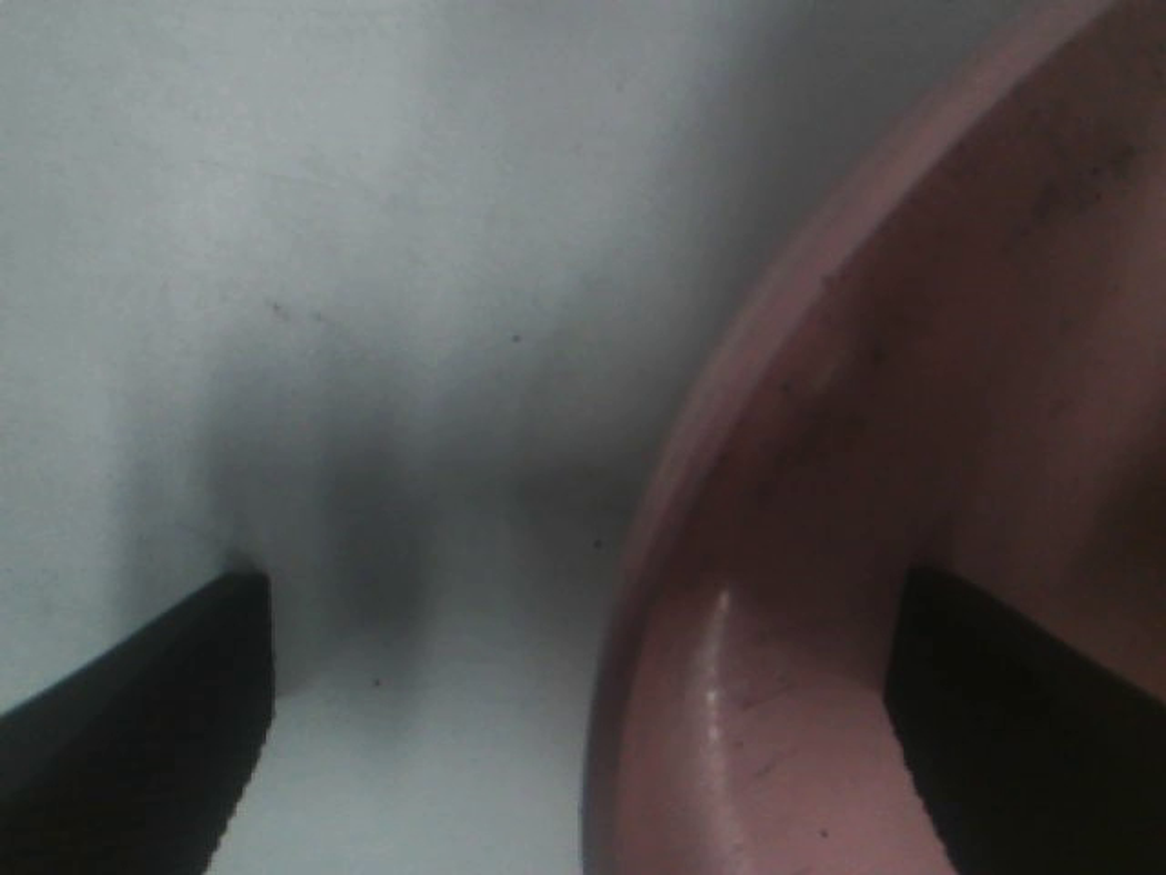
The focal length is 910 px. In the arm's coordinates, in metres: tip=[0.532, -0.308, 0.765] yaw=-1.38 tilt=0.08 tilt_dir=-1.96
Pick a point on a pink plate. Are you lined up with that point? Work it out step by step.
Pink plate: at (877, 363)
Spot straight below the gripper: (582, 615)
Gap right in the picture ≈ 0.033 m
Gap up in the picture ≈ 0.039 m
Picture right, in the arm's axes = (cos(yaw), sin(yaw)) = (cos(-1.38), sin(-1.38)) = (0.190, -0.982)
Picture up, in the arm's axes = (-sin(yaw), cos(yaw)) = (0.982, 0.190)
Move = gap right * picture right + gap up * picture up = 0.033 * (0.190, -0.982) + 0.039 * (0.982, 0.190) = (0.045, -0.025) m
Target = tip + move = (0.532, -0.308) + (0.045, -0.025) = (0.577, -0.333) m
Length of the move = sqrt(0.045^2 + (-0.025)^2) = 0.051 m
Lined up (within 0.02 m)? 0.051 >= 0.02, so no
